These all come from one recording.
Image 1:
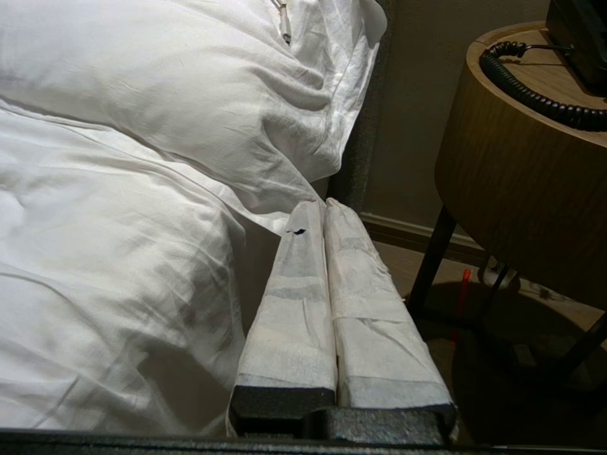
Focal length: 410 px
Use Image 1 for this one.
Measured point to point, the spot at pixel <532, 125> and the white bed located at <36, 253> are 40.3cm apart.
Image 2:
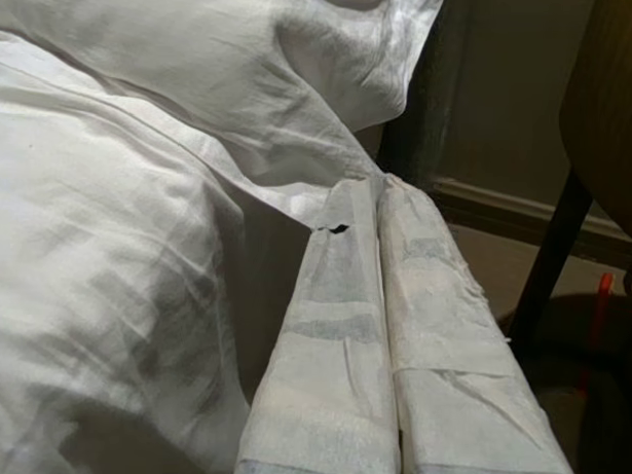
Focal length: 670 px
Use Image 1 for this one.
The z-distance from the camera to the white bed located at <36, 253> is 24.9cm.
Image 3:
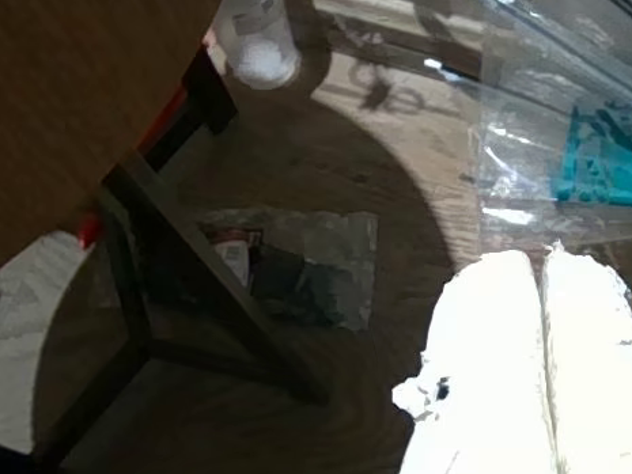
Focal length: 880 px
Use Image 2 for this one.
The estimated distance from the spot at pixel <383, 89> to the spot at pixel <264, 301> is 14.7cm.
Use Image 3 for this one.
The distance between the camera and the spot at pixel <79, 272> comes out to 79.4cm.
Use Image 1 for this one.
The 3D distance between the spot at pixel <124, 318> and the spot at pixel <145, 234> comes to 6.5cm.
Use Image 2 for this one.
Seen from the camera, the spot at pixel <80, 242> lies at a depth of 27.0cm.
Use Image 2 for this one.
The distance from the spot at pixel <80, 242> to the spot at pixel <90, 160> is 4.0cm.
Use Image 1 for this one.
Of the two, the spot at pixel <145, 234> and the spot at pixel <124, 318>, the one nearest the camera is the spot at pixel <124, 318>.
